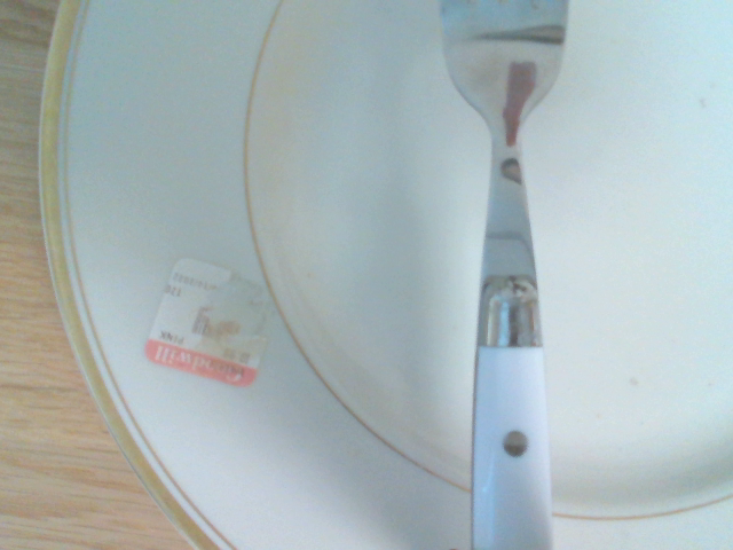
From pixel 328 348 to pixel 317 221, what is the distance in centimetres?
3.3

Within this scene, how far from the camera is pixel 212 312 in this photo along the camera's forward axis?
0.556 feet

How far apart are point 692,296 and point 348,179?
9.6 cm

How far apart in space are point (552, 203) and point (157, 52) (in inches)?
4.15

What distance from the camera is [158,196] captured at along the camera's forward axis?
0.17 metres

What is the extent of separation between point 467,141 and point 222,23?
0.07 m

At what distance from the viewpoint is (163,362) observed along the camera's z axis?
168mm

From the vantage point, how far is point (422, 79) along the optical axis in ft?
0.60

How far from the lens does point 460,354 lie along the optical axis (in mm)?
185

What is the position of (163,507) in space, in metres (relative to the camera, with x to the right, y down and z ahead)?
(-0.050, 0.058, 0.170)

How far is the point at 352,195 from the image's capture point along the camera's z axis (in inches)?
7.08

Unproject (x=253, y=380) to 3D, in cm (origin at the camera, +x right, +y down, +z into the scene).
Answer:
(-2.8, 2.8, 17.0)

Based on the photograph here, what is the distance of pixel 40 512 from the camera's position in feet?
0.60

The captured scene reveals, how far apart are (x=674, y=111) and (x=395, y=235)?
79 millimetres

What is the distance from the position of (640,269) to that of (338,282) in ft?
0.26

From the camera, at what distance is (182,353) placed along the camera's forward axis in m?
0.17

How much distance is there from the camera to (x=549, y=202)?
184mm

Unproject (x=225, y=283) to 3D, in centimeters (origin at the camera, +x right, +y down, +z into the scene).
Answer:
(-3.5, 0.4, 17.0)
